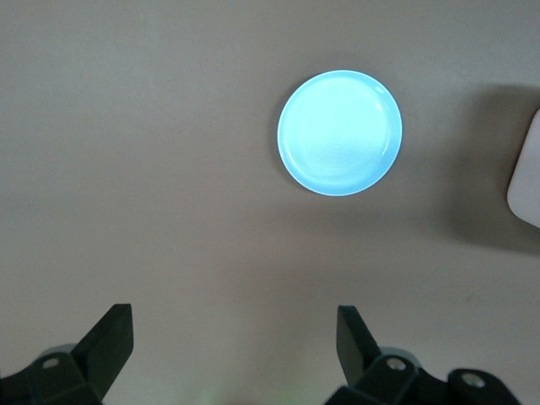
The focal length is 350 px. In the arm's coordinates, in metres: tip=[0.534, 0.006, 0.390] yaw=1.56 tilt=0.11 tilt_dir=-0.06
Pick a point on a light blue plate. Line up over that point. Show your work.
Light blue plate: at (339, 129)
Where the gripper would land: (251, 185)
Offset right in the image ≈ 0.137 m
Offset up in the image ≈ 0.085 m
Image right, in the arm's axes = (cos(yaw), sin(yaw)) = (cos(1.56), sin(1.56)) = (0.011, 1.000)
Image up, in the arm's axes = (-sin(yaw), cos(yaw)) = (-1.000, 0.011)
Move = offset right × image right + offset up × image up = 0.137 × (0.011, 1.000) + 0.085 × (-1.000, 0.011) = (-0.083, 0.138) m
New position = tip + move = (0.534, 0.006) + (-0.083, 0.138) = (0.451, 0.144) m
Distance to move = √((-0.083)² + 0.138²) = 0.161 m
Already lined up (within 0.02 m)? 0.161 ≥ 0.02, so no
